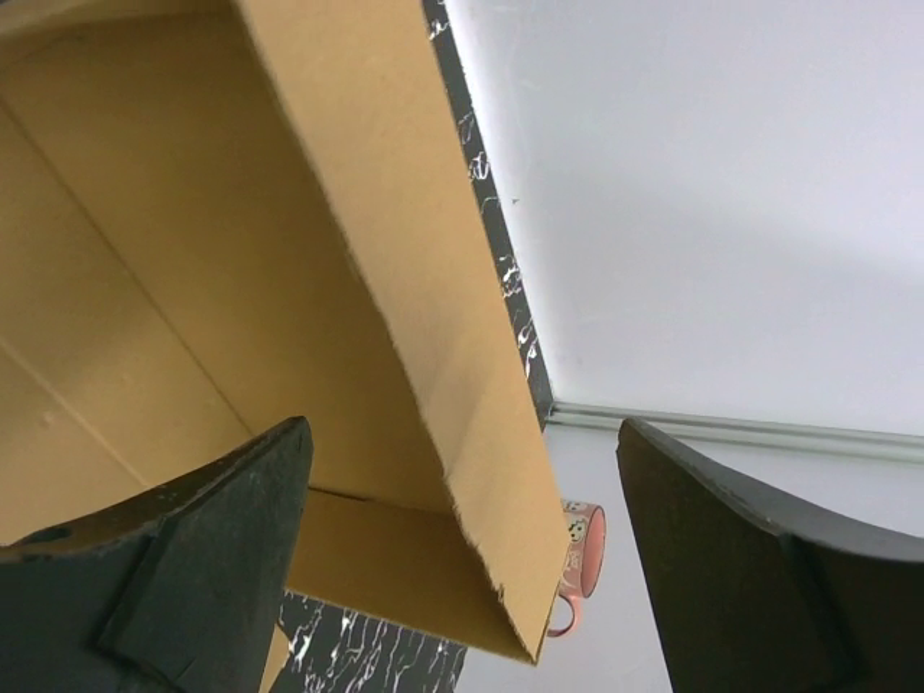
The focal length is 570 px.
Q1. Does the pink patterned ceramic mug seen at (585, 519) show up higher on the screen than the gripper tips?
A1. No.

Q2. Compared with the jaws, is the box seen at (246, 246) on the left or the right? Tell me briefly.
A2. My answer: left.

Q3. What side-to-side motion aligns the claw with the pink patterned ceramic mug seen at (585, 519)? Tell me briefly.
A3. Maybe 112 millimeters right.

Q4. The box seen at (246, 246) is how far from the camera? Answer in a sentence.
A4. I'd say 208 millimeters.

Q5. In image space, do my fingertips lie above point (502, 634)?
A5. Yes.

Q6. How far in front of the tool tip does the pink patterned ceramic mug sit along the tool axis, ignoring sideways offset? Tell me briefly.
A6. Approximately 140 millimeters.

